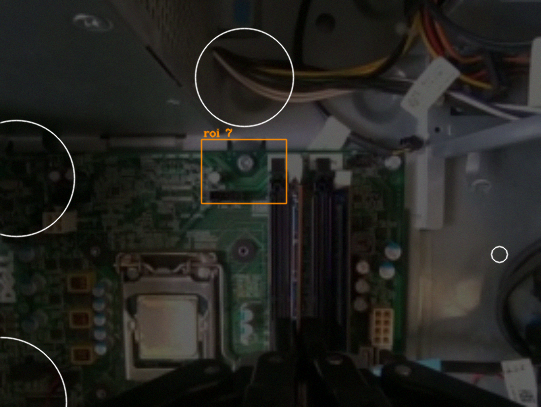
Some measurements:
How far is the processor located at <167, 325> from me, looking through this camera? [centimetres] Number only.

19.6

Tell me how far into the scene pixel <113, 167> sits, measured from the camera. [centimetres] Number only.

19.8

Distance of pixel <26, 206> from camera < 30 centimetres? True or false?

True.

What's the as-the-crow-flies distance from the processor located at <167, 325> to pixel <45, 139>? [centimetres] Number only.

11.3

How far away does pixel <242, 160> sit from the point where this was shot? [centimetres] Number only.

19.7

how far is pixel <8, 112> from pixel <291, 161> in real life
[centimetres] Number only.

11.3

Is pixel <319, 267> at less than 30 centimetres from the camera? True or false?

True.

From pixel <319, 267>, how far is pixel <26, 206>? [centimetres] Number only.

14.8

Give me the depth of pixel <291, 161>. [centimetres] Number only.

18.6

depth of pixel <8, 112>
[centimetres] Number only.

14.5

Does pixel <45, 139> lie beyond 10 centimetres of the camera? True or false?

True.

